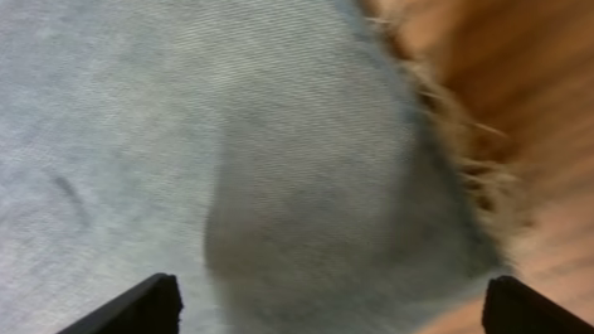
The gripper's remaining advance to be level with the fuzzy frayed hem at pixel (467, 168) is 21 mm.
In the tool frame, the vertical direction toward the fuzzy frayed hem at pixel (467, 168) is up.
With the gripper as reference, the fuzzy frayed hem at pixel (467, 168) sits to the right.
